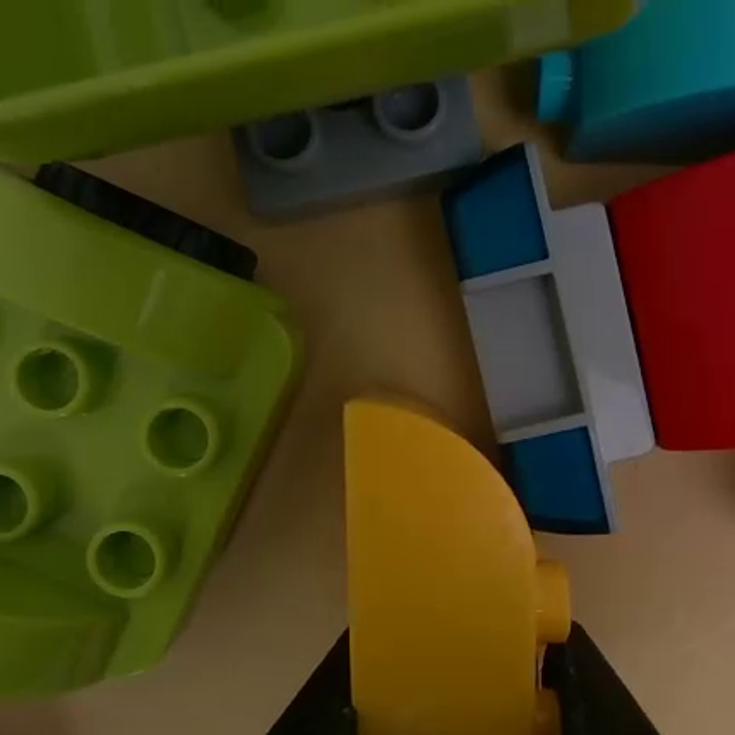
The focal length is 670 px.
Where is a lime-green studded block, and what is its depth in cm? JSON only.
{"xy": [86, 381], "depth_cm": 7.6}
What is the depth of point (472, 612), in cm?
6.6
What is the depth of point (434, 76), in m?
0.063
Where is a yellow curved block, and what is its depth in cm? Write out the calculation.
Pixel: (456, 607)
Edges: (349, 613), (567, 607)
Size in the image = √((567 − 349)² + (613 − 607)²) = 218 px
Physical size ≈ 2.3 cm
Depth = focal length × physical size / size in the image = 670 × 2.3 / 218 = 7.1 cm
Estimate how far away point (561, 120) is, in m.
0.089
